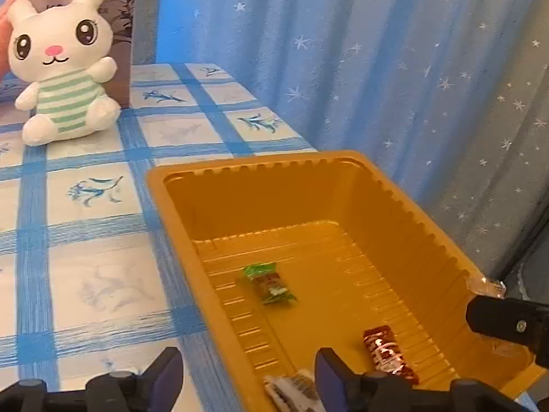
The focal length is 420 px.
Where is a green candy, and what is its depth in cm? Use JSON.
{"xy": [269, 284], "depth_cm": 31.3}
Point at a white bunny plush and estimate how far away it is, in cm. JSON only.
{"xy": [63, 66], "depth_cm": 37.4}
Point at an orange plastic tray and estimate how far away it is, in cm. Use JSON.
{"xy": [401, 216], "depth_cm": 34.1}
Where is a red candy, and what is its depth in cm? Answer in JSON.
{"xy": [390, 355], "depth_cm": 27.7}
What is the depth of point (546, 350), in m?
0.116
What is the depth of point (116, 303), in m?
0.292
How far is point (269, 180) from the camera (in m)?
0.353
